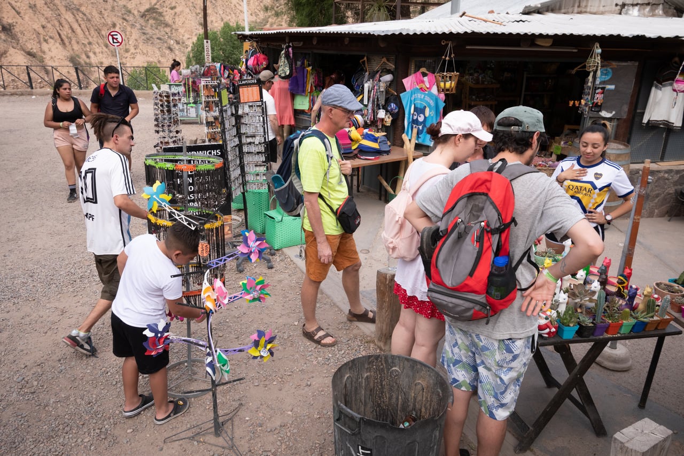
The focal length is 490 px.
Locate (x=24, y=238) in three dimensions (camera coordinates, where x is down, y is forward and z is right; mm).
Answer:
(139, 6180, -4017)

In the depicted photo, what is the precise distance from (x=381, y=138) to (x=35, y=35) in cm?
3562

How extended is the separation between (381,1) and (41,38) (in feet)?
94.2

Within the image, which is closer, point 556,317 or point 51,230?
point 556,317

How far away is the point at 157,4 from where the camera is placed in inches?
1788

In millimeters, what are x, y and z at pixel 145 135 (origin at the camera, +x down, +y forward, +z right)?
(-2582, 13586, -5469)

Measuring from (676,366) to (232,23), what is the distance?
5193 cm

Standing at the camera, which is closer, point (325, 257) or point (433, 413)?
point (433, 413)

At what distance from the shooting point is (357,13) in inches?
778

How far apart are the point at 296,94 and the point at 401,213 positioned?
23.7 feet

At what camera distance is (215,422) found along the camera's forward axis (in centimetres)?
296

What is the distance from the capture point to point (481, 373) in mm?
2320

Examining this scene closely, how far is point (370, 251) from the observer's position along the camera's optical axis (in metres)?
6.00

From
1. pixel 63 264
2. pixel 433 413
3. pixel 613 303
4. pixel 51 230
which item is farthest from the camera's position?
pixel 51 230

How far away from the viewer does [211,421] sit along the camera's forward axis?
123 inches

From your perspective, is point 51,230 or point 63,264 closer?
point 63,264

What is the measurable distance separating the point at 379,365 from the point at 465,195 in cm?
104

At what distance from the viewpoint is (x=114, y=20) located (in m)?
39.5

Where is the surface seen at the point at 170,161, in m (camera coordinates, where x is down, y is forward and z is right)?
(-0.69, 5.09, -1.79)

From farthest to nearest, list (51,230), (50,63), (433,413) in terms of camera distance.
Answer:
(50,63) > (51,230) > (433,413)

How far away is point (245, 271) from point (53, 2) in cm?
3977

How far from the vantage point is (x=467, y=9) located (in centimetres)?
1045

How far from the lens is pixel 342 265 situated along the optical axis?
3.92 meters
